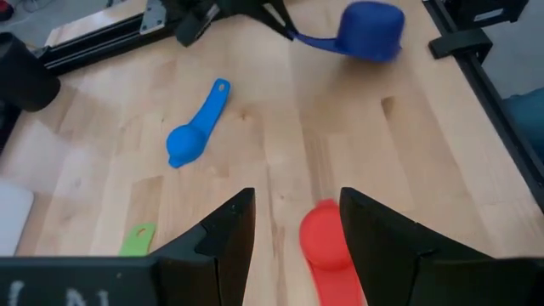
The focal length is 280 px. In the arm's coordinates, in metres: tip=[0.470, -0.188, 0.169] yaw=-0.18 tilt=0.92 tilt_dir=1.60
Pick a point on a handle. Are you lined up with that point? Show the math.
Handle: pixel (206, 117)
Where the gripper would land if it went straight down: (333, 266)
Offset right in the image: about -0.145 m
Offset up in the image: about 0.192 m
Image right, in the arm's axes = (cos(yaw), sin(yaw)) = (cos(-0.18), sin(-0.18)) = (0.984, -0.179)
Image up, in the arm's axes = (-sin(yaw), cos(yaw)) = (0.179, 0.984)
Move = offset right * image right + offset up * image up = -0.145 * (0.984, -0.179) + 0.192 * (0.179, 0.984) = (-0.108, 0.215) m
New position = tip + move = (0.470, -0.188) + (-0.108, 0.215) = (0.362, 0.027) m
Length of the move = sqrt((-0.108)^2 + 0.215^2) = 0.241 m
Lined up (within 0.02 m)? 0.241 >= 0.02, so no
